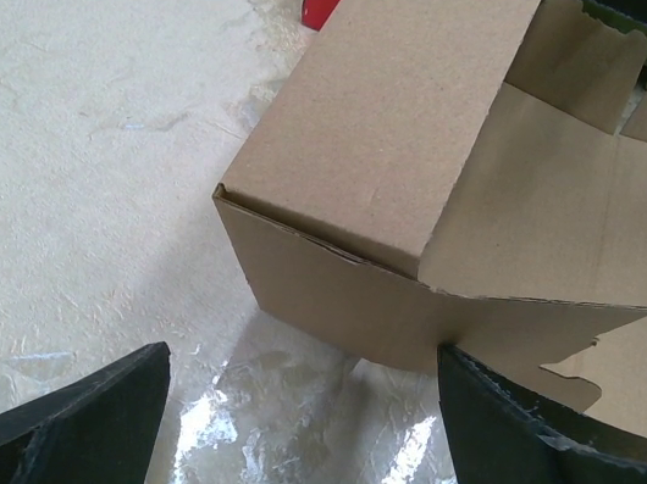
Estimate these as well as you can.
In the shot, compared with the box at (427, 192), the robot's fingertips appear lower.
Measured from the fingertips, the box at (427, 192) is 7.0 cm away.
